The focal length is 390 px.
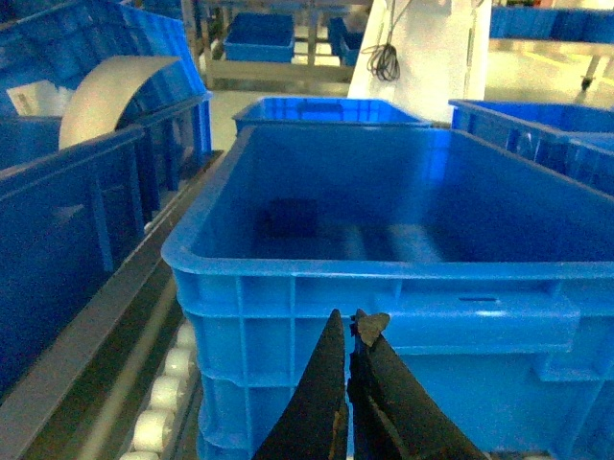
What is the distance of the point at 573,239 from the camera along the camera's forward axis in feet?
1.11

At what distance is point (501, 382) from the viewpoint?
23.2 centimetres

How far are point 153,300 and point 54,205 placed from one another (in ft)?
0.47

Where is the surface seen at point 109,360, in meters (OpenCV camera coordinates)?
(-0.189, 0.113, 0.352)

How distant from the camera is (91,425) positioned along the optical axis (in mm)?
307

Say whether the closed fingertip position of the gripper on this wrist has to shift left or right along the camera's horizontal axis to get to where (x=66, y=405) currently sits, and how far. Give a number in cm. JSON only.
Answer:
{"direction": "left", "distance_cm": 20.1}

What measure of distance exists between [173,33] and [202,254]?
2.609 ft

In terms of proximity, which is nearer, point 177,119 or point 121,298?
point 121,298

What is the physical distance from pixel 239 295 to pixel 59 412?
0.692ft

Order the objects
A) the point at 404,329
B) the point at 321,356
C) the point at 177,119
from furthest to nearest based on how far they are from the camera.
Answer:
the point at 177,119
the point at 404,329
the point at 321,356

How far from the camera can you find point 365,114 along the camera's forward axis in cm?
99.4

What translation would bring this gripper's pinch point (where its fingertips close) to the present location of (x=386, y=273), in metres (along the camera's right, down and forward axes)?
(0.024, -0.006, 0.083)

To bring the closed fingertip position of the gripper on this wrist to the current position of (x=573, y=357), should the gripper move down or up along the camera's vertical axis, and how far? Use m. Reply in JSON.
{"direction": "down", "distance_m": 0.048}

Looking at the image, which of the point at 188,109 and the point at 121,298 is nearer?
the point at 121,298

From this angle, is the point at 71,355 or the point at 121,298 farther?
the point at 121,298

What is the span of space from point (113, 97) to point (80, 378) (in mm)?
363

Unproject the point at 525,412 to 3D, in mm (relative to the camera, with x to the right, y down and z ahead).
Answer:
(134, 113, 249)

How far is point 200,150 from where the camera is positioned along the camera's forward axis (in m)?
0.91

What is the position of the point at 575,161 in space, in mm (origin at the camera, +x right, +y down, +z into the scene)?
(361, -108, 540)

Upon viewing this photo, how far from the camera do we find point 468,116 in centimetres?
88.2

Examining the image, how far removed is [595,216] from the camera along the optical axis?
315 mm

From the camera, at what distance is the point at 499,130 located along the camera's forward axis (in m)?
0.74

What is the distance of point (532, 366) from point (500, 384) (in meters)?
0.02

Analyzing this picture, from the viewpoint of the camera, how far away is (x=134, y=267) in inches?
18.67

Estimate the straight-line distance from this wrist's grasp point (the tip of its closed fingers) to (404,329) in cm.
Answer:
9.9

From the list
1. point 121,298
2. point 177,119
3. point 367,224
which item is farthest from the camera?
point 177,119
